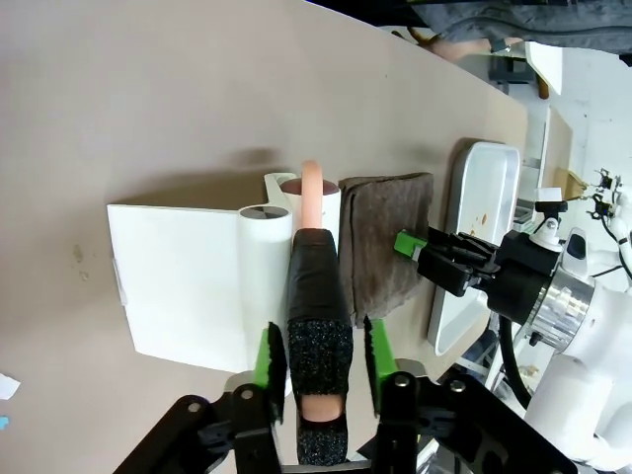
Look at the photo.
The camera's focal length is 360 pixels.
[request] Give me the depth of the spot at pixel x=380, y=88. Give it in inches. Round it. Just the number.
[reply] 13
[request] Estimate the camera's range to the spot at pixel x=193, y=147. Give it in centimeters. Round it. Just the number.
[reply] 21
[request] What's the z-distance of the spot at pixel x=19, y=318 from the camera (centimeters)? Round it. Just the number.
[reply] 15
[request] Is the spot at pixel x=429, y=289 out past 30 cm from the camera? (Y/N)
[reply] Y
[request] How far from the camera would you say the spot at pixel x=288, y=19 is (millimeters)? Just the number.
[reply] 223
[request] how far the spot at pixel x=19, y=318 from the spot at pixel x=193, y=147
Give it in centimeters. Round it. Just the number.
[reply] 15
